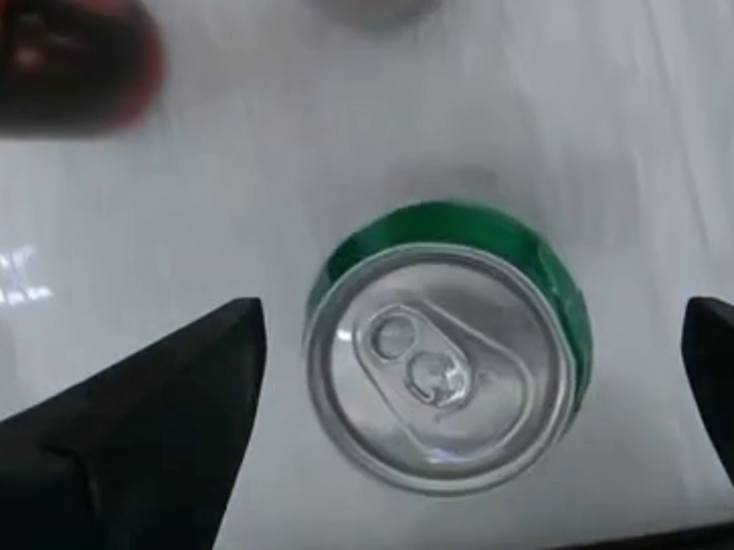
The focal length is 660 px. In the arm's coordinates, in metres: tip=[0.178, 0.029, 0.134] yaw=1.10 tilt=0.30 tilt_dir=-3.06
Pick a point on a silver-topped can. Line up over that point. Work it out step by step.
Silver-topped can: pixel (449, 326)
Going straight down, the gripper lands at: (495, 296)
Gap right in the image ≈ -0.010 m
Gap up in the image ≈ -0.007 m
Image right, in the arm's axes = (cos(yaw), sin(yaw)) = (cos(1.10), sin(1.10)) = (0.454, 0.891)
Image up, in the arm's axes = (-sin(yaw), cos(yaw)) = (-0.891, 0.454)
Move = gap right × image right + gap up × image up = -0.010 × (0.454, 0.891) + (-0.007) × (-0.891, 0.454) = (0.002, -0.012) m
New position = tip + move = (0.178, 0.029) + (0.002, -0.012) = (0.180, 0.017) m
Length of the move = √(0.002² + (-0.012)²) = 0.012 m
Lined up already (within 0.02 m)? 0.012 < 0.02, so yes
